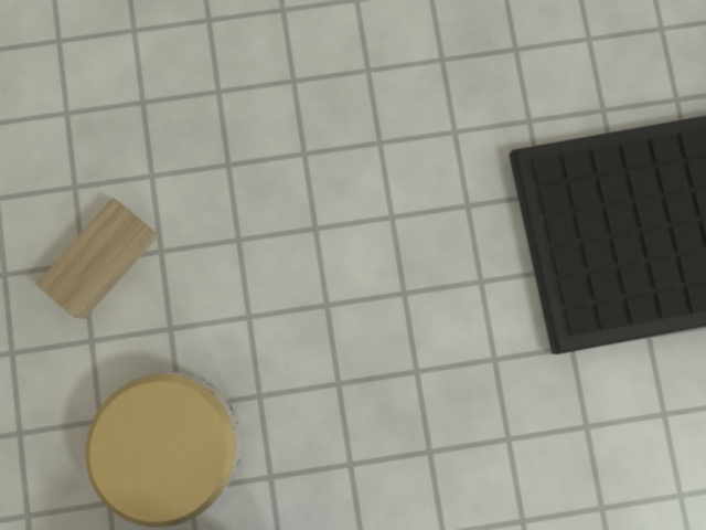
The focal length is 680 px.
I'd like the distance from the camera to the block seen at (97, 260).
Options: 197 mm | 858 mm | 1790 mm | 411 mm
411 mm
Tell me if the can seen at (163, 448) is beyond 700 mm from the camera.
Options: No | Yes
No
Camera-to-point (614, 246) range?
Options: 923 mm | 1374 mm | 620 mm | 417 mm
417 mm
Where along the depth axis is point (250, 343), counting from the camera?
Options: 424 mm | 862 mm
424 mm
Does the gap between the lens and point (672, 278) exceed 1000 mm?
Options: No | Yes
No
